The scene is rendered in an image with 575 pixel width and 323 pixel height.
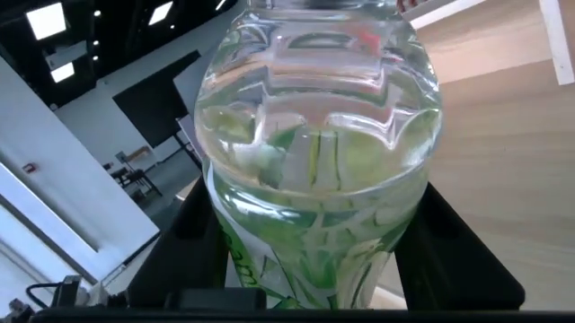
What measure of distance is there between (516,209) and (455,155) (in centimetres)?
14.0

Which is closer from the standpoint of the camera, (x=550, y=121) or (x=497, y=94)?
(x=550, y=121)

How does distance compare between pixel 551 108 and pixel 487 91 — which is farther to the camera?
pixel 487 91

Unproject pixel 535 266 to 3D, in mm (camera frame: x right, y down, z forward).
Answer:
(220, 92, 258)

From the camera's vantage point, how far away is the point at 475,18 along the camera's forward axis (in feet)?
1.79

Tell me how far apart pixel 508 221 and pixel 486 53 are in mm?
412

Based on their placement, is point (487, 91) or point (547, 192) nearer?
point (547, 192)

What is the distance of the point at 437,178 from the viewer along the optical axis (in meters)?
0.42

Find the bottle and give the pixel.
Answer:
(320, 170)

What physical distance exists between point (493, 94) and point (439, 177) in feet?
0.74

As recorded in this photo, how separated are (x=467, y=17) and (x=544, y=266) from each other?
48.4cm

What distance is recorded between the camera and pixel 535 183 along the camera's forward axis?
32.3cm

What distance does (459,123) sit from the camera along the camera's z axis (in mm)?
500

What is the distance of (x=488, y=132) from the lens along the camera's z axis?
43.9 centimetres

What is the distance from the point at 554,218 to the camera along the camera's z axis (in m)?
0.28

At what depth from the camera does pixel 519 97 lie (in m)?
0.46

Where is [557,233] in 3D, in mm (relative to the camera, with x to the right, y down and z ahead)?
(250, 67, 270)

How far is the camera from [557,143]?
350 millimetres
